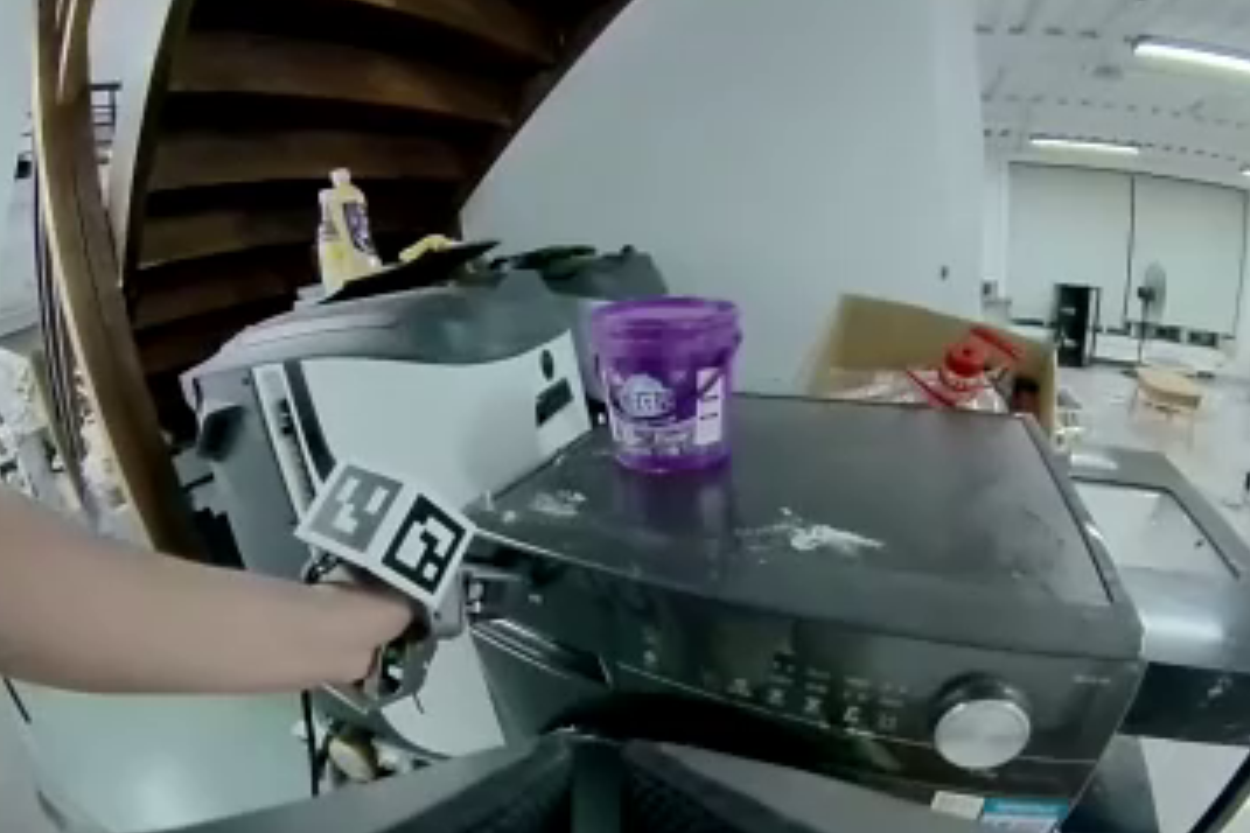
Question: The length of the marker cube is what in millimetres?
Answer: 100 mm

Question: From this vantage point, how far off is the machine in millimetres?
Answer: 407 mm

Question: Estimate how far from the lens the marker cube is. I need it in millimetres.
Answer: 305 mm

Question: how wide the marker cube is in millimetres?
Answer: 59 mm

